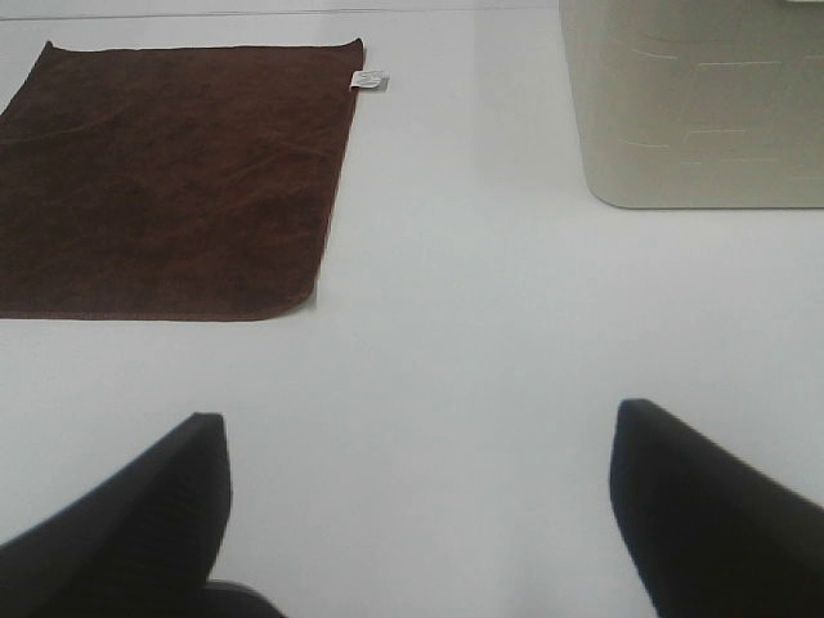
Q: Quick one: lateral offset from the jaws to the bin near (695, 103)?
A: About 173 mm right.
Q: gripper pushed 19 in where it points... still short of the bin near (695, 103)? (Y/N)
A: N.
